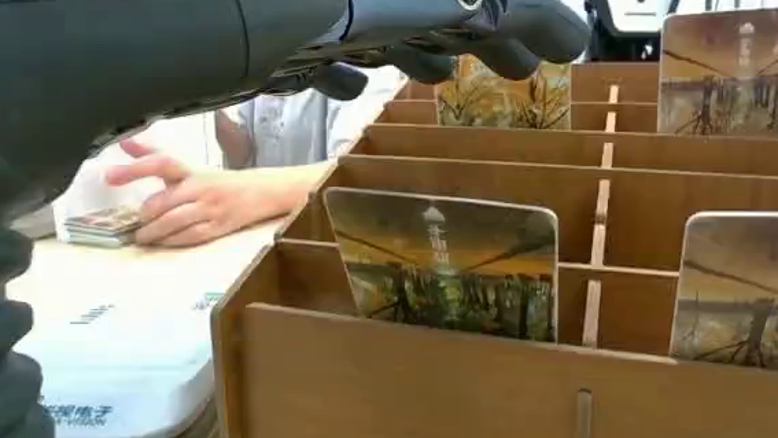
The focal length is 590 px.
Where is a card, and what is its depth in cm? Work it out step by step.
Location: (748, 58)
Edges: (746, 135), (751, 10)
Span in the image = sqrt((751 - 746)**2 + (135 - 10)**2) = 125 px
True span ~ 4.0 cm
Depth = focal length * true span / span in the image = 590 * 4.0 / 125 = 18.9 cm
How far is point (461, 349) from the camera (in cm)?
13.4
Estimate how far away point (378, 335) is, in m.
0.140
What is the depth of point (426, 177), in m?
0.197
